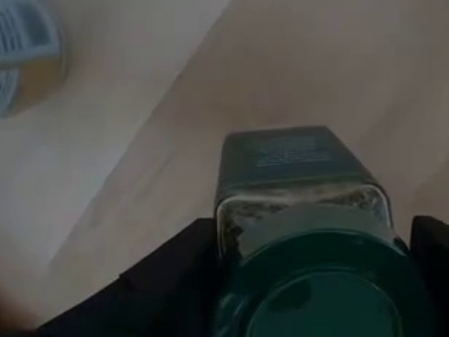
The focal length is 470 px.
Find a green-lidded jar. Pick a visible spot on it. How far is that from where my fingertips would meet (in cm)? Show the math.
Where the fingertips would meet: pixel (318, 237), depth ≈ 10.9 cm
Green-lidded jar: pixel (321, 318), depth ≈ 8.6 cm
Forward = object depth - fingertip depth = 8.6 - 10.9 = -2.3 cm
Right of the fingertips ≈ -0.2 cm
Down from the fingertips ≈ 1.1 cm
Total distance = sqrt(forward^2 + right^2 + down^2) = sqrt((-2.3)^2 + (-0.2)^2 + 1.1^2) = 2.6 cm
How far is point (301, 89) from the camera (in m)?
0.23
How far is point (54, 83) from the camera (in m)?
0.20
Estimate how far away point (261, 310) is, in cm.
8.5
